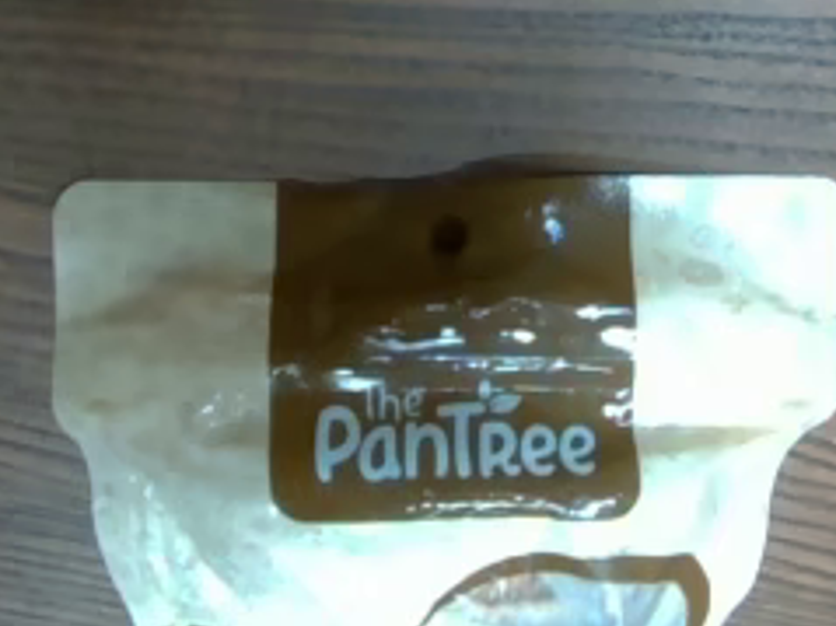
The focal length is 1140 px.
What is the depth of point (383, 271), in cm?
21.8
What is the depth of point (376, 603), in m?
0.23
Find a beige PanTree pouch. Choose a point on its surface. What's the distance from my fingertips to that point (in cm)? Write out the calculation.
Where the fingertips would meet: at (455, 583), depth ≈ 9.5 cm
Beige PanTree pouch: at (442, 393), depth ≈ 21.5 cm
Forward = object depth - fingertip depth = 21.5 - 9.5 = 12.0 cm
Right of the fingertips ≈ -0.4 cm
Down from the fingertips ≈ 0.6 cm
Total distance = sqrt(forward^2 + right^2 + down^2) = sqrt(12.0^2 + (-0.4)^2 + 0.6^2) = 12.0 cm
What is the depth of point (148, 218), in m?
0.22
